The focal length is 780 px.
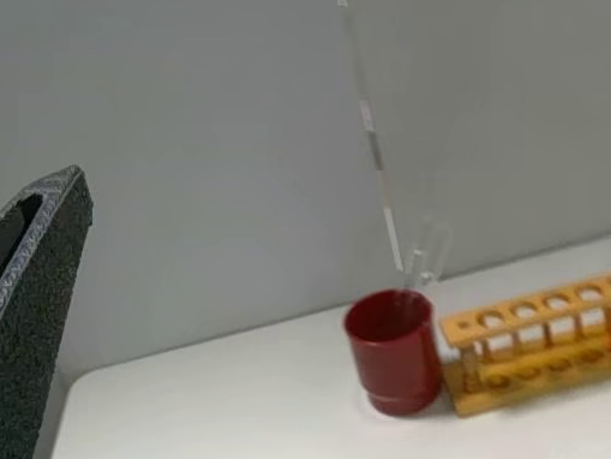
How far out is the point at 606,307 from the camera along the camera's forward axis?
0.64 m

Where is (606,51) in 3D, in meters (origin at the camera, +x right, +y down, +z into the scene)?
(0.300, -0.177, 0.755)

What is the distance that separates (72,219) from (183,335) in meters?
0.79

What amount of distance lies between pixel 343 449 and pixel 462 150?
325mm

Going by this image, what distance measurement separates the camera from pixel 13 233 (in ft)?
0.34

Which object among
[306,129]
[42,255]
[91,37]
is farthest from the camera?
[306,129]

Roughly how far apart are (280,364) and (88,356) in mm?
237

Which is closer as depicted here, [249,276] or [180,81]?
[180,81]

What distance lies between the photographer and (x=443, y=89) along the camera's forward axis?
76.3 centimetres

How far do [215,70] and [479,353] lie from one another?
0.37 meters

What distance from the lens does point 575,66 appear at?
2.499 feet

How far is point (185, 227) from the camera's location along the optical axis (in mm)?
819

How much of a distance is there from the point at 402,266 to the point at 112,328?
0.33 meters

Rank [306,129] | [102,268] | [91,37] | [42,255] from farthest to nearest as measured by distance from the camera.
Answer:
[102,268], [306,129], [91,37], [42,255]

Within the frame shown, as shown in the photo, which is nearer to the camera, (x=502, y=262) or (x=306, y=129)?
(x=306, y=129)

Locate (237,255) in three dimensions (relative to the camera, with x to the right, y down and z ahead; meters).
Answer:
(-0.073, 0.027, 0.840)

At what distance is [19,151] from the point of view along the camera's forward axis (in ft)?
2.50

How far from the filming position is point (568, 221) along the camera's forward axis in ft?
2.79

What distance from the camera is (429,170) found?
0.81 m

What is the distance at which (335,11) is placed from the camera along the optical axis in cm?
71.7

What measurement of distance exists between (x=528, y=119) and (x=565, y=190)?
0.10 metres

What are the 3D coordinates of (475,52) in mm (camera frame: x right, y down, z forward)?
(167, -173, 747)
